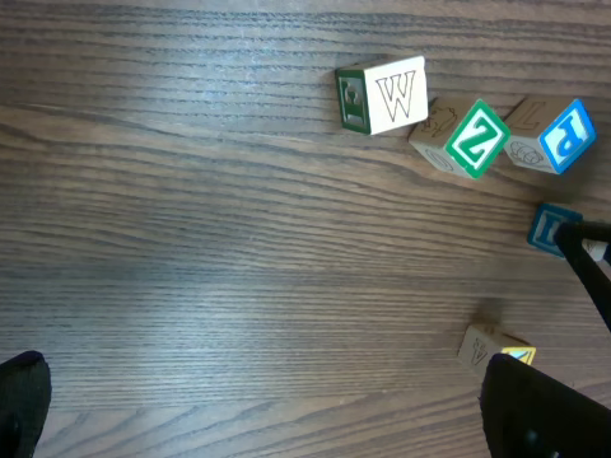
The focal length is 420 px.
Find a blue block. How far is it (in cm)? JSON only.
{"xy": [554, 215], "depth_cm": 25.8}
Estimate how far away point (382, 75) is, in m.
0.18
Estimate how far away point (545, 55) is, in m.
0.23
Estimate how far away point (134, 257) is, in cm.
20.8
